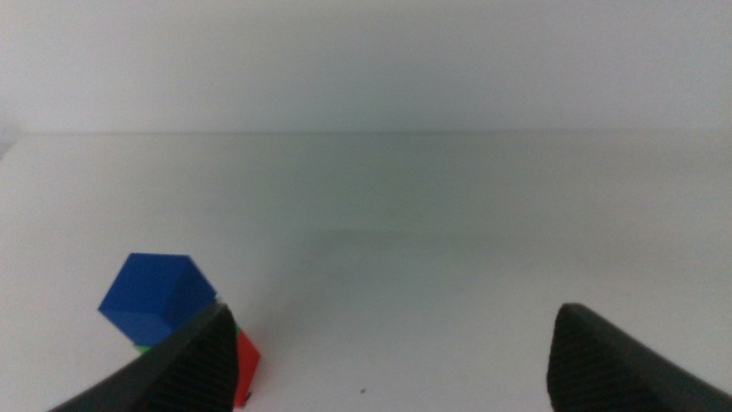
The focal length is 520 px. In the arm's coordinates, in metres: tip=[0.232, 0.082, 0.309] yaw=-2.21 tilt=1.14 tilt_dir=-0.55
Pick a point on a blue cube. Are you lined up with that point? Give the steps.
Blue cube: pixel (159, 294)
Spot straight below the gripper: below the image
Offset right in the image ≈ -0.182 m
Offset up in the image ≈ 0.145 m
Image right, in the arm's axes = (cos(yaw), sin(yaw)) = (cos(-2.21), sin(-2.21)) = (-0.597, -0.803)
Image up, in the arm's axes = (-sin(yaw), cos(yaw)) = (0.803, -0.597)
Move = offset right × image right + offset up × image up = -0.182 × (-0.597, -0.803) + 0.145 × (0.803, -0.597) = (0.225, 0.060) m
Target = tip + move = (0.232, 0.082) + (0.225, 0.060) = (0.457, 0.142) m
Length of the move = √(0.225² + 0.060²) = 0.233 m
Lined up (within 0.02 m)? 0.233 ≥ 0.02, so no
